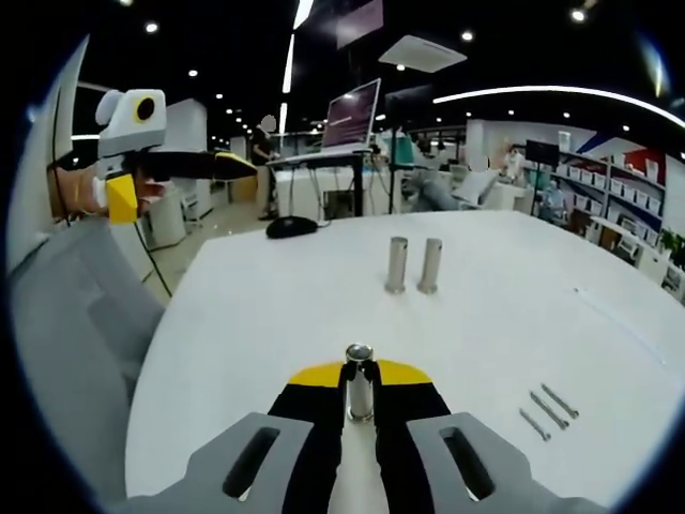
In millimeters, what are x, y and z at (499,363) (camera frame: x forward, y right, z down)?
(154, 127, 89)

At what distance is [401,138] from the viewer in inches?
65.33

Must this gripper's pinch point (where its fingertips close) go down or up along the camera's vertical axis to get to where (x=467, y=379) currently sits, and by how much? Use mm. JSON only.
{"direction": "down", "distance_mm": 32}

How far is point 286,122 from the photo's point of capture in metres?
4.537

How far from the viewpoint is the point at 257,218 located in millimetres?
3491

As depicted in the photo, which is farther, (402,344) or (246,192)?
(246,192)

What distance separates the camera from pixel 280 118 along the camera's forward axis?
14.477 ft

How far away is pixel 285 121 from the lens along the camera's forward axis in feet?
14.797

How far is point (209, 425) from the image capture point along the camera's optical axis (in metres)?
0.102

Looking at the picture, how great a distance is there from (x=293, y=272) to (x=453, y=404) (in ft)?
0.838

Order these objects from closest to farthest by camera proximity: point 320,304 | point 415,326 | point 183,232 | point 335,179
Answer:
point 415,326
point 320,304
point 335,179
point 183,232

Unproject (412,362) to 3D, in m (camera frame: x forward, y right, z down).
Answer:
(0.168, 0.048, 0.083)

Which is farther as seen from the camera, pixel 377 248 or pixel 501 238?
pixel 501 238

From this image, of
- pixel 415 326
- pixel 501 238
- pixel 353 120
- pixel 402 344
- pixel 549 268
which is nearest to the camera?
pixel 402 344

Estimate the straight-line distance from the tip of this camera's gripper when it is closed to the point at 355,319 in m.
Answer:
0.096

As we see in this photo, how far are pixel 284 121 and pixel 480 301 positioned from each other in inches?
226.09

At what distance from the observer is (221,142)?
4.018 m

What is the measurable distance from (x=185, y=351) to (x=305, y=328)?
0.126 metres

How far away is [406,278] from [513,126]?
6.059 metres

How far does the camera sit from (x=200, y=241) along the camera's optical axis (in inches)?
101.96

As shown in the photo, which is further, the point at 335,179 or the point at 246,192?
the point at 246,192

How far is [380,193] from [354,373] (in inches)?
80.74

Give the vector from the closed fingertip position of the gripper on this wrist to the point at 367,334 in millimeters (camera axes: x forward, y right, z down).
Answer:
(76, 9, 6)

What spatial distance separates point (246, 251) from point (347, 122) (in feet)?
1.849

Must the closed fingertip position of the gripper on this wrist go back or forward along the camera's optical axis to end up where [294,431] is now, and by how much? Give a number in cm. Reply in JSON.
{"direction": "back", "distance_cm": 7.6}

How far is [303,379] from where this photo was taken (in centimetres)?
8.4

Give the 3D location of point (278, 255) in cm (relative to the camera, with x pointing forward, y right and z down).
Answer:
(36.4, -12.5, -1.0)
